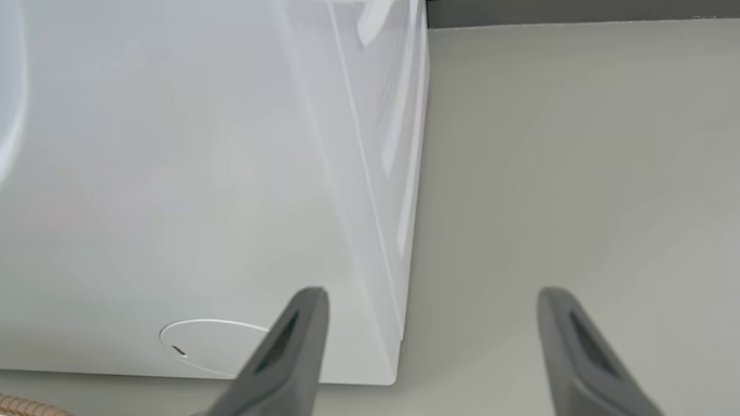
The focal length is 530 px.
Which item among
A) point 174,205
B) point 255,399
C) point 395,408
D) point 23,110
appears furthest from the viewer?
point 395,408

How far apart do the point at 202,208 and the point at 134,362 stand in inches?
9.59

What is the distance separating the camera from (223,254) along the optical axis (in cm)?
31.0

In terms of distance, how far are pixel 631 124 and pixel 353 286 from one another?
48.6 cm

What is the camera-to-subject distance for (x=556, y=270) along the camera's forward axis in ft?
1.71

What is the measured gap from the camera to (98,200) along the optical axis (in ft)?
0.93

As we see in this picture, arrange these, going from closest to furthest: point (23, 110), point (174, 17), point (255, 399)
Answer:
point (255, 399), point (174, 17), point (23, 110)

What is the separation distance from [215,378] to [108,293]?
5.65 inches

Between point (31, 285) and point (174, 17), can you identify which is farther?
point (31, 285)

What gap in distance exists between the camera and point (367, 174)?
330mm

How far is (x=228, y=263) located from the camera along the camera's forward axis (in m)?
0.32

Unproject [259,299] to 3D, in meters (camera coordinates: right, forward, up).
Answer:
(-0.071, 0.346, -0.059)

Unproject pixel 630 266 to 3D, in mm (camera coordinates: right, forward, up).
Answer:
(262, 509, -57)

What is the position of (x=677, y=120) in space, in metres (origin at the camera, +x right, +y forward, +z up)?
(0.378, 0.633, 0.110)

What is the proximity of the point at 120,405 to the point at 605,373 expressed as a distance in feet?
1.68

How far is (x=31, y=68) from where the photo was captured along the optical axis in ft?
0.74

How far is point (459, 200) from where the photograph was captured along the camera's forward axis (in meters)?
0.61

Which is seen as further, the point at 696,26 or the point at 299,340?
the point at 696,26

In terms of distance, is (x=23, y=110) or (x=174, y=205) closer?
(x=23, y=110)

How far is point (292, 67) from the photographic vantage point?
8.30 inches

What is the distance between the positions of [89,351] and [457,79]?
1.836 feet

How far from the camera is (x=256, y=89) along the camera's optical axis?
0.722ft

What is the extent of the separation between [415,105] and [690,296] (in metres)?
0.35
